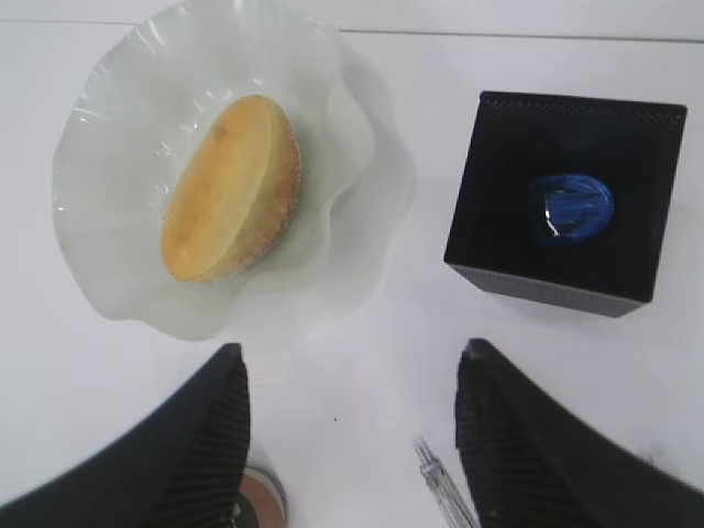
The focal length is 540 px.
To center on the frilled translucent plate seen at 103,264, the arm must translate left.
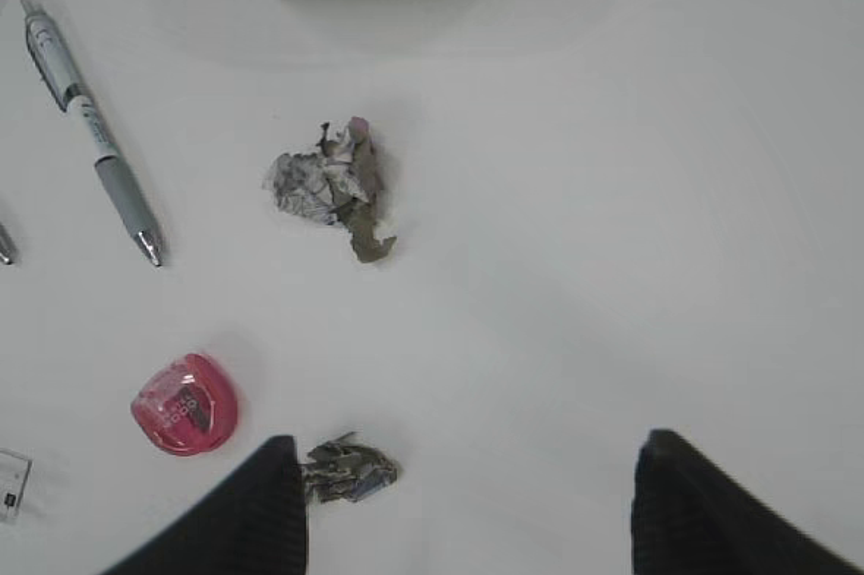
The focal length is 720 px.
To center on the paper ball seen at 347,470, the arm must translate left.
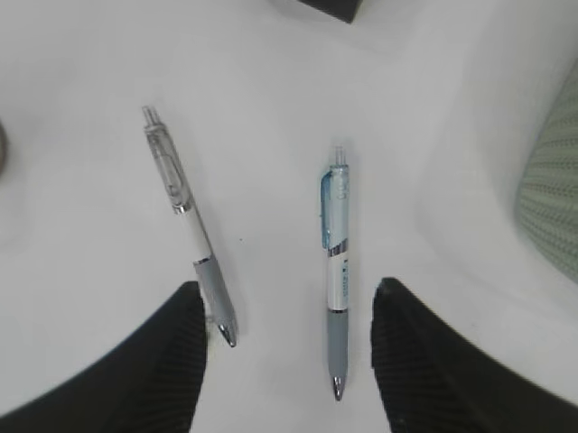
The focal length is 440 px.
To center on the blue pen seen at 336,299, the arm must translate right.
